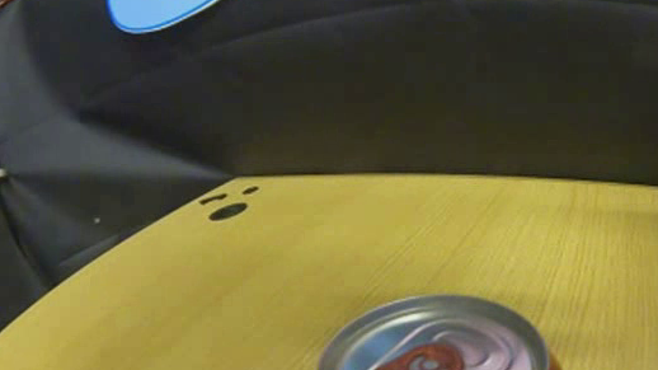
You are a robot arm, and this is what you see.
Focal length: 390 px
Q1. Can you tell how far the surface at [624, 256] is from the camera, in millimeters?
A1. 222

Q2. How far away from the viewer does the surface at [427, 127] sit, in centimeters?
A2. 43

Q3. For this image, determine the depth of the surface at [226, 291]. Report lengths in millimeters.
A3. 309

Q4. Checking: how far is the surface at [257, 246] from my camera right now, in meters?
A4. 0.38

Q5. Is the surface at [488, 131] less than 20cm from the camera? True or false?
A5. false

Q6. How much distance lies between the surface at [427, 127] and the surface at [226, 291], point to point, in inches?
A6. 11

